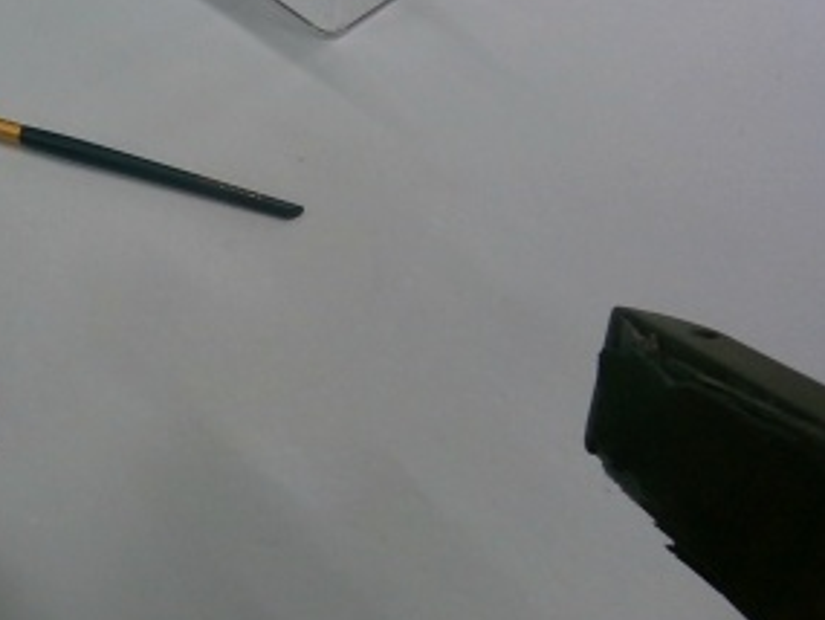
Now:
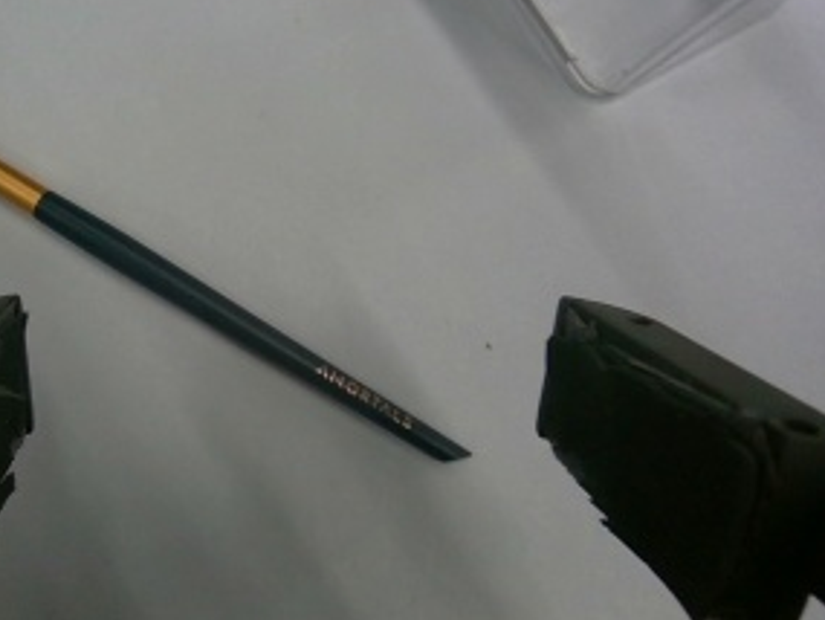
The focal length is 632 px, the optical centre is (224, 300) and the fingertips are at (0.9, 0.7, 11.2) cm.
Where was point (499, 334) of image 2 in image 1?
[306, 152]
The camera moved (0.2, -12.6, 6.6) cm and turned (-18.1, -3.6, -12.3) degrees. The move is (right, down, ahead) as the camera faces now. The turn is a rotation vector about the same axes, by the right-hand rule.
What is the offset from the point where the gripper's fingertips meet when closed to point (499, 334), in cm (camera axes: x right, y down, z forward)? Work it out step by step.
Match in image 1: (306, 152)
Lens distortion: small
With the camera's turn undone = (306, 152) rotated by (18.1, 3.6, 12.3) degrees = (418, -56)
Shift in y = -56 - 334 = -390 px
Pixels from centre = -56 - 300 = -356 px
Depth = (focal length · move down - pixels from centre · move ahead) / shift = (632 · (-12.6) - (-356) · 6.6) / (-390) = (-7963.2 - (-2349.6)) / (-390) = -5613.6 / (-390) = 14.4 cm
Right of the camera = (x - centre x) · depth / focal length = (499 - 224) · 14.4 / 632 = 6.3 cm
Down from the camera = (y - centre y) · depth / focal length = (334 - 300) · 14.4 / 632 = 0.8 cm
From the fingertips = (right, down, depth) - fingertips = (6.3, 0.8, 14.4) - (0.9, 0.7, 11.2) = (5.4, 0.1, 3.2) cm
Between the fingers? no
